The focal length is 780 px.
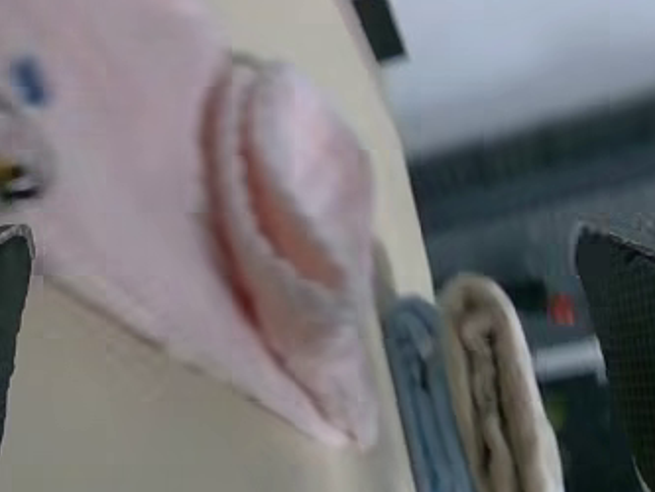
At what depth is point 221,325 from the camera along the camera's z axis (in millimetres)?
217

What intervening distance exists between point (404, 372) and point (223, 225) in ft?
1.09

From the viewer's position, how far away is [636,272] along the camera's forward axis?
93 millimetres

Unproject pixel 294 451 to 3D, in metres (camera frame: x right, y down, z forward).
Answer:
(-0.013, 0.073, 0.281)

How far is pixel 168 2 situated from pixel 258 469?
14.3 cm

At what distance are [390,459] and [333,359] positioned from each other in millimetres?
205

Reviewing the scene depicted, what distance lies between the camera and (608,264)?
9.9 centimetres

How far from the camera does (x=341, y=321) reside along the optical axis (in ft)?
0.86

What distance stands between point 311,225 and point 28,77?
0.404ft

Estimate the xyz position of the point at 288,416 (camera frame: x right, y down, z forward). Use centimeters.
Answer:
(-1.4, 5.9, 27.6)

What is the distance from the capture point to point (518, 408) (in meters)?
0.52

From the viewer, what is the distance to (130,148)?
184 millimetres

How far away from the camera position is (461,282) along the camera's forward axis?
0.53m

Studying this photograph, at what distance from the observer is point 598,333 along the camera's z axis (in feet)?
0.33

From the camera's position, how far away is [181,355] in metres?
0.20

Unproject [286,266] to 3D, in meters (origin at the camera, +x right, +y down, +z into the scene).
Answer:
(-0.013, 0.006, 0.242)
